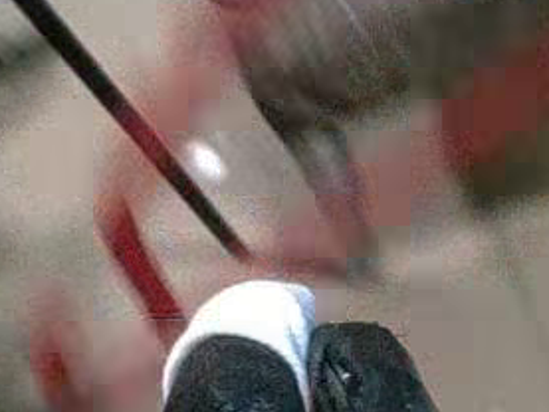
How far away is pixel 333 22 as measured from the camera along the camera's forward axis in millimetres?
838

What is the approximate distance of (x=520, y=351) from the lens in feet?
3.21

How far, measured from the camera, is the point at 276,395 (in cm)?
7.0

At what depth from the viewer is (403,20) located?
0.83 meters

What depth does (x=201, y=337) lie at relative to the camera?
8.2cm

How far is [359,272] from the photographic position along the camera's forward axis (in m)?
1.15

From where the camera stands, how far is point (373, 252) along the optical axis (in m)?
1.16

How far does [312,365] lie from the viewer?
0.266 feet

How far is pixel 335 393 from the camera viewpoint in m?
0.07
